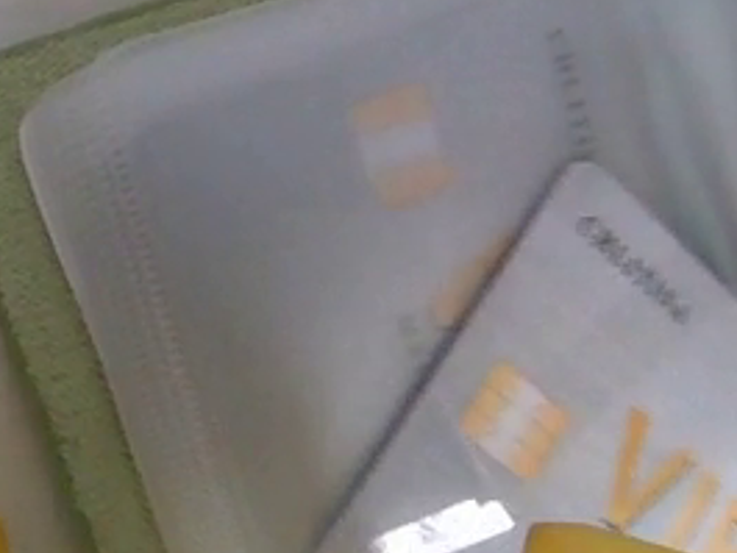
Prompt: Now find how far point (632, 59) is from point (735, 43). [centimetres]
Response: 1.8 centimetres

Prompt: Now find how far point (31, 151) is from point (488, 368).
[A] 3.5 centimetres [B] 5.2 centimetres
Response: B

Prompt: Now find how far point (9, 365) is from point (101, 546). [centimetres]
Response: 2.1 centimetres

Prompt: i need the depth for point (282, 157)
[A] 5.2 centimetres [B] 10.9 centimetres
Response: B

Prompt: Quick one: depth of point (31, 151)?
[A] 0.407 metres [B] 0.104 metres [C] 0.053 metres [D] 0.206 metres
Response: B

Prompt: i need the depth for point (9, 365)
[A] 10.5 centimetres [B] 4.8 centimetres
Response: A

